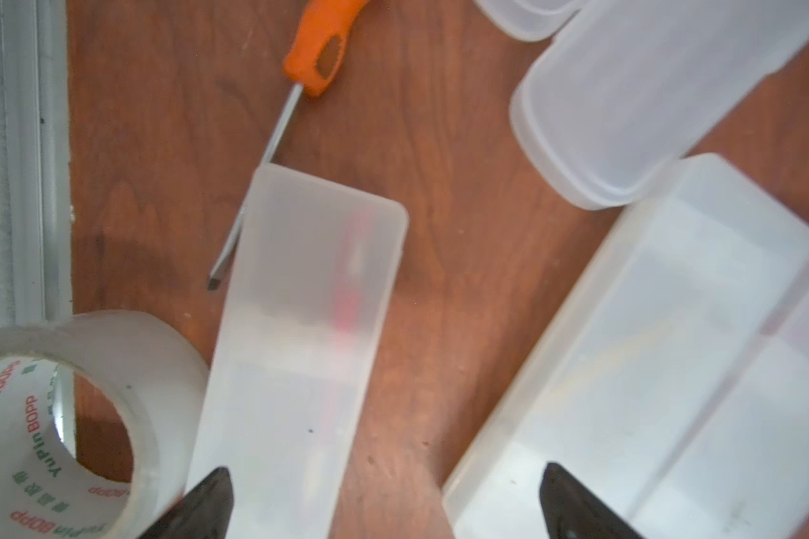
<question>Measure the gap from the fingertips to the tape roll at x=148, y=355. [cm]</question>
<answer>12.5 cm in a straight line.</answer>
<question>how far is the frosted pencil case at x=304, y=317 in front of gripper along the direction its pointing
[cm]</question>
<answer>Still 6.2 cm.</answer>
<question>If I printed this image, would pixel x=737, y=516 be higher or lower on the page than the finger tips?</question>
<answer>In the image, pixel x=737, y=516 appears lower than the finger tips.</answer>
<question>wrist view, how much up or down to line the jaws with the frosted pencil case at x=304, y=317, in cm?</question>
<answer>I'd say 1.4 cm up.</answer>
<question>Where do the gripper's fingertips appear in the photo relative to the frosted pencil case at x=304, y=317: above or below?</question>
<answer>The gripper's fingertips appear below the frosted pencil case at x=304, y=317 in the photo.</answer>
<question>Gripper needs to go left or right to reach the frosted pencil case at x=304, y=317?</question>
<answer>Hmm, left.</answer>
